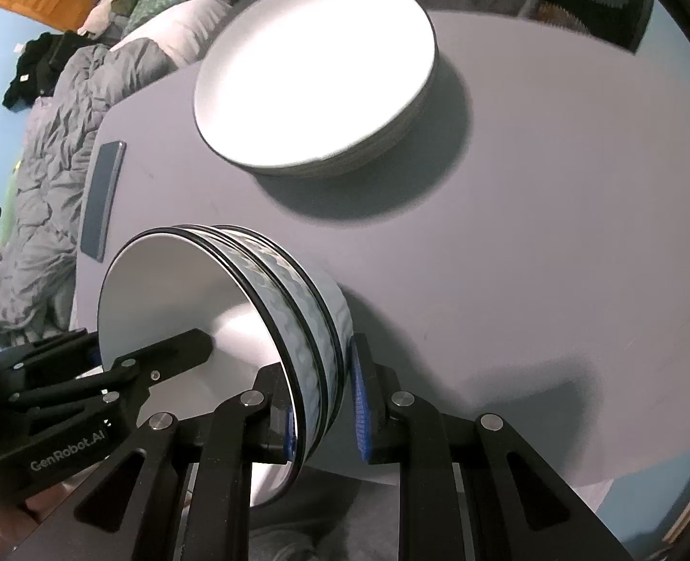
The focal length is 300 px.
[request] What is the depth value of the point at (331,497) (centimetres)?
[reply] 20.7cm
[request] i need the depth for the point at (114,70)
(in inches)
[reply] 21.1in
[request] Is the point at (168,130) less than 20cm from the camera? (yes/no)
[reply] no
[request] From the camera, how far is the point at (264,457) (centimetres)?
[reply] 6.5cm
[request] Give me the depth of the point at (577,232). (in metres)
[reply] 0.153m
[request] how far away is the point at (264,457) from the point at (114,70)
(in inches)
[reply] 42.6in
